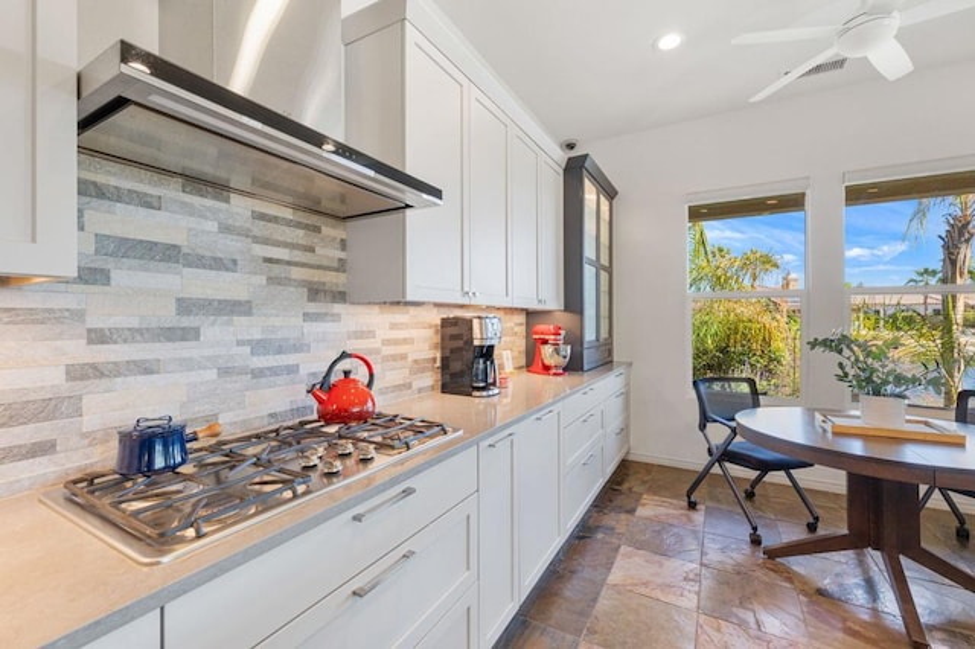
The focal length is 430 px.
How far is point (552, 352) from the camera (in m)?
3.006
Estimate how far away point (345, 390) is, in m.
1.479
